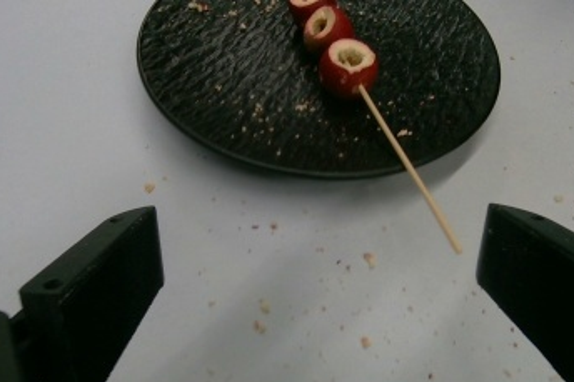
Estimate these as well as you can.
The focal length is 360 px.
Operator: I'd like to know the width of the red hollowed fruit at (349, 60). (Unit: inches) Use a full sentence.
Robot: The red hollowed fruit at (349, 60) is roughly 1.2 in across.
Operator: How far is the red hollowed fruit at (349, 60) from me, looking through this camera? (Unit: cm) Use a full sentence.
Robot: The estimated depth of the red hollowed fruit at (349, 60) from the camera is 19.6 cm.
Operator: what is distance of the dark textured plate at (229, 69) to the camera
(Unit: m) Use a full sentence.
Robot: The dark textured plate at (229, 69) sits 0.209 m from the camera.
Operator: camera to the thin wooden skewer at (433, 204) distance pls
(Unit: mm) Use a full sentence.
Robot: Relative to the camera, the thin wooden skewer at (433, 204) sits at a depth of 173 mm.
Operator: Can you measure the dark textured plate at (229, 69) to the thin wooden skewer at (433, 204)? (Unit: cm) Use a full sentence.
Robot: The estimated distance from the thin wooden skewer at (433, 204) to the dark textured plate at (229, 69) is 13.4 cm.
